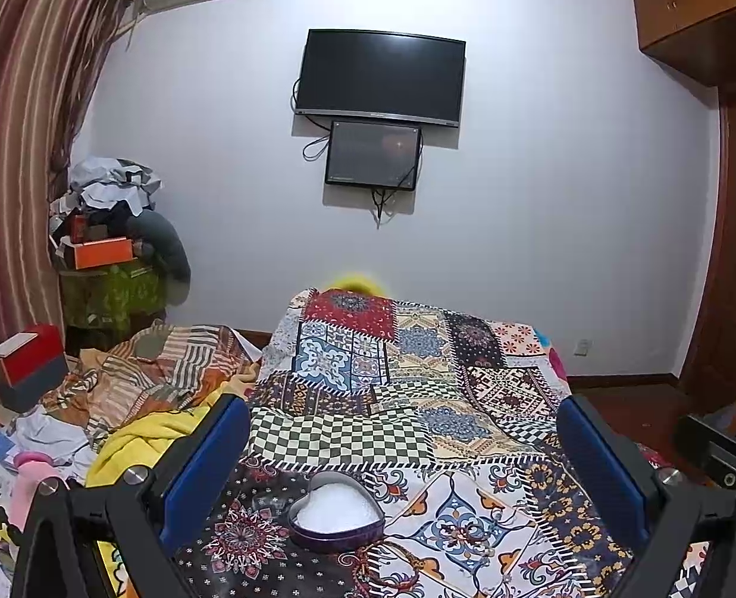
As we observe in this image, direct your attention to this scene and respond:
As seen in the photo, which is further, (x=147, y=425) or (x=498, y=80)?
(x=498, y=80)

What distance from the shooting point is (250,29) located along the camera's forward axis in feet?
4.59

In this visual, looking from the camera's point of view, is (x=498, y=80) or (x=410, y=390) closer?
(x=410, y=390)

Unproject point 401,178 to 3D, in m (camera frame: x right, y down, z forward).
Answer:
(0.138, -0.517, 1.514)

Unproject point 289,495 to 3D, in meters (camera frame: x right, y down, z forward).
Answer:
(-0.098, 0.232, 0.383)

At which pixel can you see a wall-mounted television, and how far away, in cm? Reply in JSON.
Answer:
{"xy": [381, 75], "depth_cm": 140.0}

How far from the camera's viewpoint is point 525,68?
139.5 centimetres

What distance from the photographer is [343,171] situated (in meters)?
1.52

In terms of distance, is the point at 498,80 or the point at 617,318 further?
the point at 617,318

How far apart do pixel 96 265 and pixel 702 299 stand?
3.20m

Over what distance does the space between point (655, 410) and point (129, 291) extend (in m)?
2.78

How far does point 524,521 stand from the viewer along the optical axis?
351 mm

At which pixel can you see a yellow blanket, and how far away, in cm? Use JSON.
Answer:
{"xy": [134, 446], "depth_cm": 45.3}

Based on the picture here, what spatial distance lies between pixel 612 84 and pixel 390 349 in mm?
1826

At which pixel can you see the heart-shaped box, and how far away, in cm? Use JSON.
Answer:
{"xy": [337, 514], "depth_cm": 34.3}

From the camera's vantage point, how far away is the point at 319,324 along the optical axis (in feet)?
2.86

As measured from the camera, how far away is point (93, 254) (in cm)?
120.5

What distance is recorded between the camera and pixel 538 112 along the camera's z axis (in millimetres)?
1452

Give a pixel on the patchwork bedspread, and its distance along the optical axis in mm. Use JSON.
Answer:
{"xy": [450, 422], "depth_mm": 550}

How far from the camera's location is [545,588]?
0.787 feet

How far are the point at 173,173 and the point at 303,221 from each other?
2.475 ft
